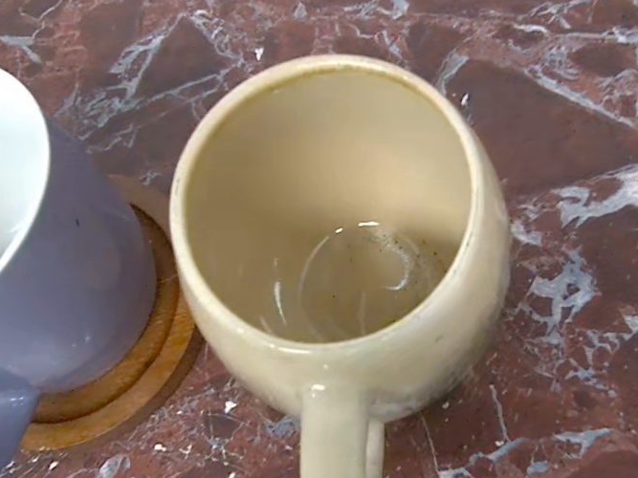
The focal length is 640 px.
1. the depth at point column 463, row 47 in centimetres?
30.1
2. closer one? point column 76, row 228 / point column 563, row 275
point column 76, row 228
3. From the camera, how far is point column 506, row 405 in centimetres?
23.6
4. Tell me the distance from the viewpoint to point column 451, row 428. Give it in centimetres.
23.7
5. How far off is point column 76, row 228 from point column 463, row 47 in centimetres?
18.7
